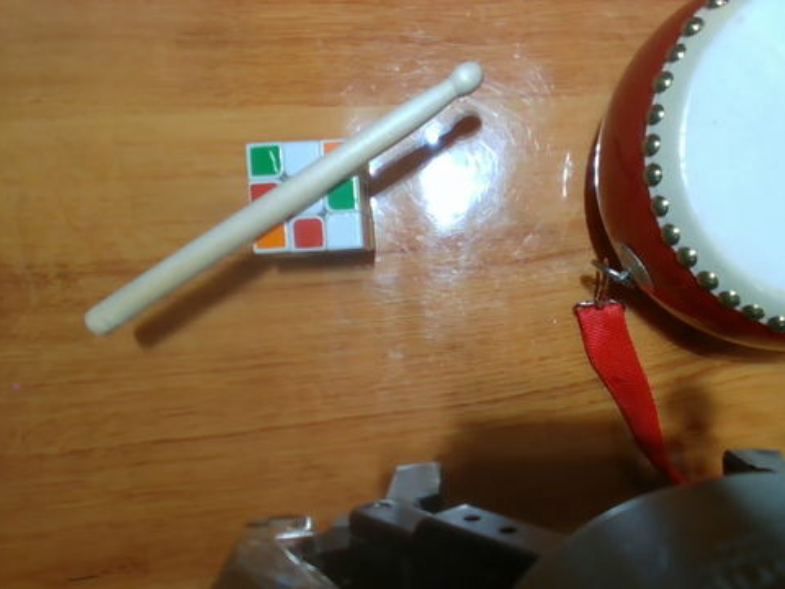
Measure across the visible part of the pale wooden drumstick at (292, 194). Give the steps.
Physical size ≈ 22.4 cm
Opposite edges: (90, 328), (481, 71)
Apparent size = √((481 − 90)² + (328 − 71)²) = 468 px
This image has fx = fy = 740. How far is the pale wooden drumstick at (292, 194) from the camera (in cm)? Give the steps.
Depth = focal length × physical size / apparent size = 740 × 22.4 / 468 = 35.4 cm
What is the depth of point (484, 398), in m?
0.43
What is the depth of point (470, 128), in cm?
42.4
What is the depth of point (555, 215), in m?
0.42
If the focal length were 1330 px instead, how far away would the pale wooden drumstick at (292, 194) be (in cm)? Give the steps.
Depth = focal length × physical size / apparent size = 1330 × 22.4 / 468 = 63.7 cm
